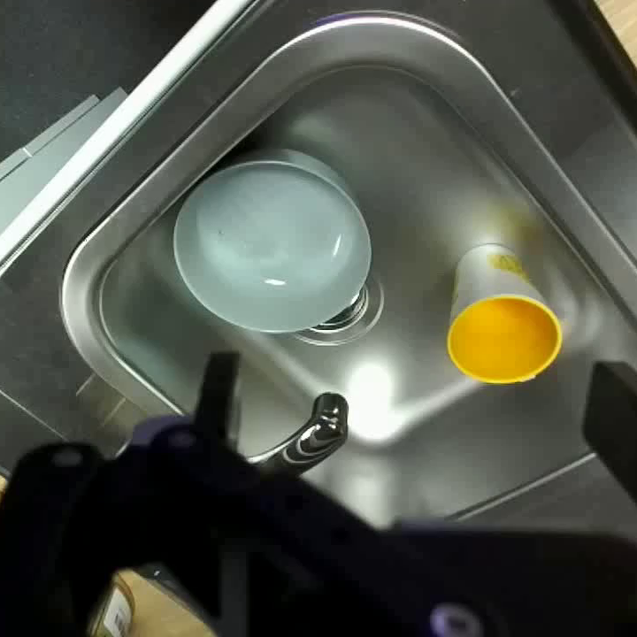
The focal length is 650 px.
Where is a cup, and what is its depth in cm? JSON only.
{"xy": [504, 339], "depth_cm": 60.7}
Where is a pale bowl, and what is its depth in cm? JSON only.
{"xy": [270, 248], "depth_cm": 63.9}
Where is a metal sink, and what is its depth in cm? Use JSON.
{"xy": [416, 159], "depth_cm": 57.7}
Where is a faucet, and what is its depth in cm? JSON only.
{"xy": [318, 433], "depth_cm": 40.1}
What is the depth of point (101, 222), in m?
0.480
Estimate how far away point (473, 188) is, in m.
0.585
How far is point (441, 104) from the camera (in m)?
0.540
